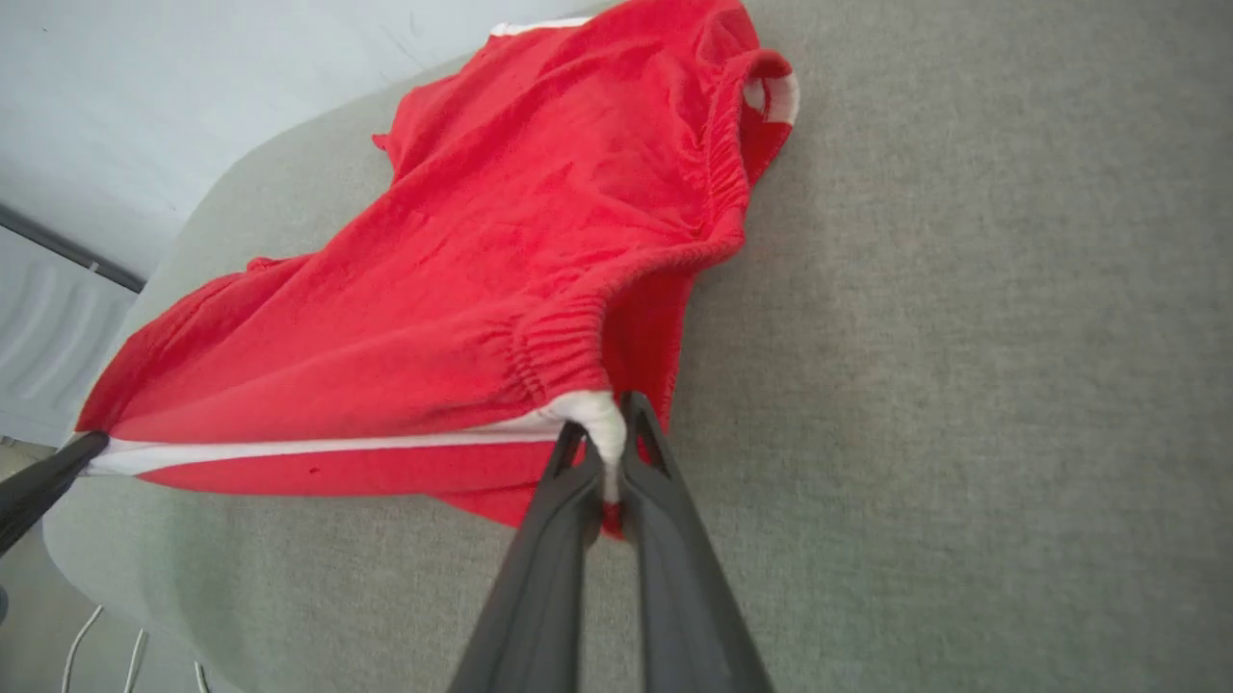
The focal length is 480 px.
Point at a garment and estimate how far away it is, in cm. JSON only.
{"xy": [379, 367], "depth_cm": 17.0}
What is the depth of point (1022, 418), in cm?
12.6
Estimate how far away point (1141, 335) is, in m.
0.12
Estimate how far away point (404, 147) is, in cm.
28.1
